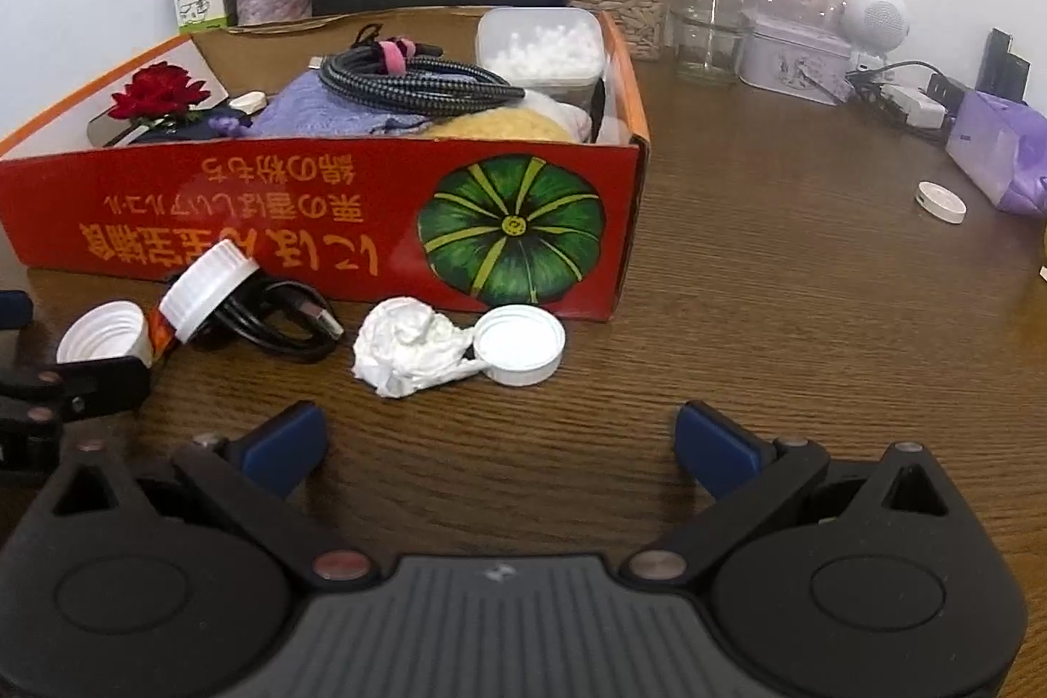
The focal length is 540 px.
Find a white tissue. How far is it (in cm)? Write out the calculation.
Position in the image: (407, 346)
Endpoints: (355, 361), (458, 328)
Size in pixels = √((458 - 355)² + (361 - 328)²) = 108 px
Physical size ≈ 3.5 cm
Distance from the camera = focal length · physical size / size in pixels = 540 · 3.5 / 108 = 17.5 cm
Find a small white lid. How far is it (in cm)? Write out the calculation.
Position in the image: (519, 343)
Endpoints: (473, 346), (564, 346)
Size in pixels = 564 - 473 = 91 px
Physical size ≈ 2.9 cm
Distance from the camera = focal length · physical size / size in pixels = 540 · 2.9 / 91 = 17.2 cm
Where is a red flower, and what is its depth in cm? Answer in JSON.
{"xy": [161, 89], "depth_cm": 24.7}
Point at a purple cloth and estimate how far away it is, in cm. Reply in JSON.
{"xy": [306, 108], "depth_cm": 21.1}
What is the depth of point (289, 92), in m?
0.24
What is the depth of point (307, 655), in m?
0.04
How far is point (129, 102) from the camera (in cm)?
24.1
